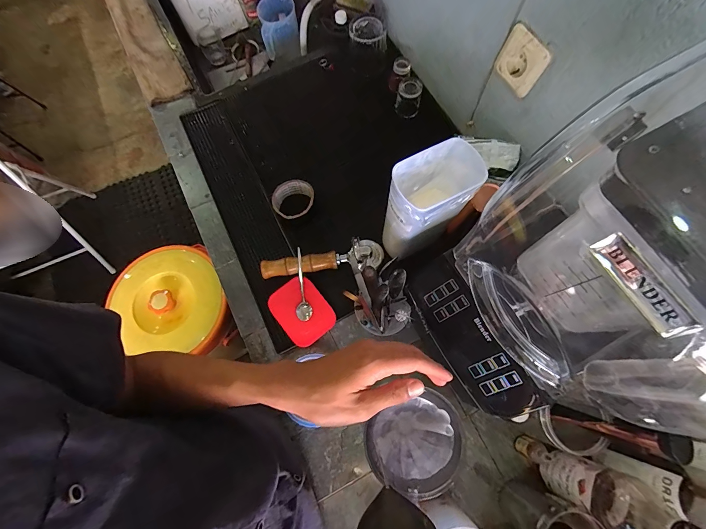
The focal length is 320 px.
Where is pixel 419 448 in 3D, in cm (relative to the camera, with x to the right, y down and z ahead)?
(8.5, 23.4, 40.8)

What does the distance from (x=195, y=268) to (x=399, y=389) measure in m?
0.643

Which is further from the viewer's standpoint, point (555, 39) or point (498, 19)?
point (498, 19)

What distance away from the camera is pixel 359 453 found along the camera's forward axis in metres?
0.540

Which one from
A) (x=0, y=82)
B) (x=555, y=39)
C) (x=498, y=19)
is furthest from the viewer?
(x=0, y=82)

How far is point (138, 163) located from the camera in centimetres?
177.2

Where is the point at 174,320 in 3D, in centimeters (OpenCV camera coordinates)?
(-42.0, 13.1, 75.3)

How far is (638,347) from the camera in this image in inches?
11.69

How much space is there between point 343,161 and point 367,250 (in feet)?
1.746

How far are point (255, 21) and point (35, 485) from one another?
4.292 ft

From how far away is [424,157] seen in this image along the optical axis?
1.454 feet

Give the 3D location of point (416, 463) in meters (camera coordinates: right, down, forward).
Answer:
(0.077, 0.241, 0.390)

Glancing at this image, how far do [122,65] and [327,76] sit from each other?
190.2cm

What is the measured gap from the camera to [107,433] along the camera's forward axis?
0.262 metres

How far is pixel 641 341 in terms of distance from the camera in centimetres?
29.7

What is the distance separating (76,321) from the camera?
0.331 m

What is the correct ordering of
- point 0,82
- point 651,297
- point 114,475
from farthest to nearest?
point 0,82
point 114,475
point 651,297

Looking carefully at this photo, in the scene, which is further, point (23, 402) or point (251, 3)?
point (251, 3)

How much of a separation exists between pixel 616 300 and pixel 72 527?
0.497m

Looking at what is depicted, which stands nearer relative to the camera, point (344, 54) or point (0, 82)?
point (344, 54)

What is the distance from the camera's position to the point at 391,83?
0.775m

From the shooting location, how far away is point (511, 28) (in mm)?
490

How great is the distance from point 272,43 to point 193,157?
19.73 inches
